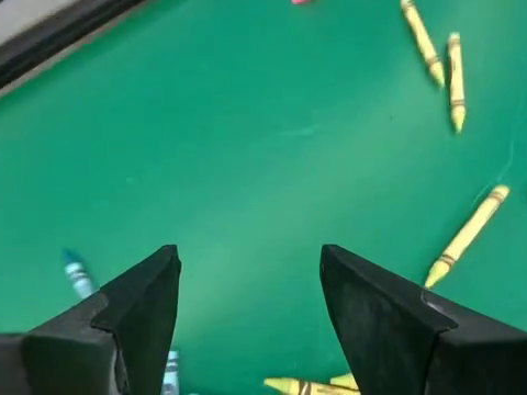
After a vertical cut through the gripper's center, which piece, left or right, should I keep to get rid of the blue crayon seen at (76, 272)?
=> right
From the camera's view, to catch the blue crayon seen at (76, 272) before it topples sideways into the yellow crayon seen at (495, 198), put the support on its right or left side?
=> right
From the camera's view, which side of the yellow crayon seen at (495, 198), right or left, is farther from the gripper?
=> right
